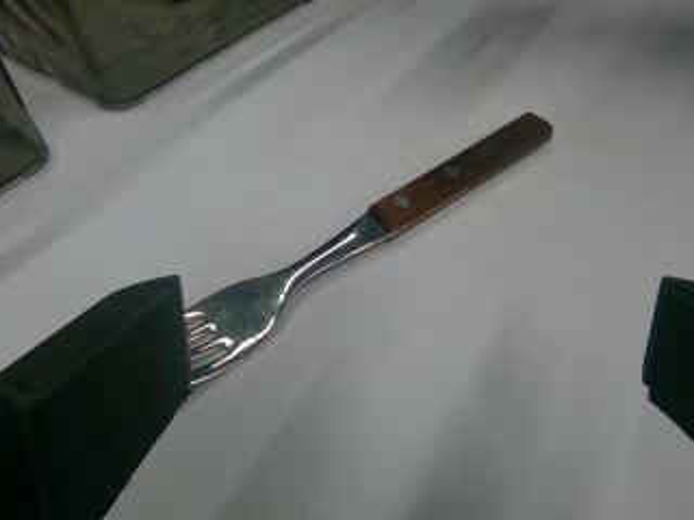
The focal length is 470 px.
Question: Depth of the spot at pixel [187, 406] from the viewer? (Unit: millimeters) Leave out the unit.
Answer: 128

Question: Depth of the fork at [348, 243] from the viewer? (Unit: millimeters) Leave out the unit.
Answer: 164

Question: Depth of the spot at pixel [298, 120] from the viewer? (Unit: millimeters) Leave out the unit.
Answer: 208

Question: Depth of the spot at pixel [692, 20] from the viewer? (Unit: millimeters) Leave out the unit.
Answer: 304

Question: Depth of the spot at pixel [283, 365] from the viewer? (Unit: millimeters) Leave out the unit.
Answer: 138

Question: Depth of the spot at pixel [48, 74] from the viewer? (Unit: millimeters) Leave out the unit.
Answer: 211

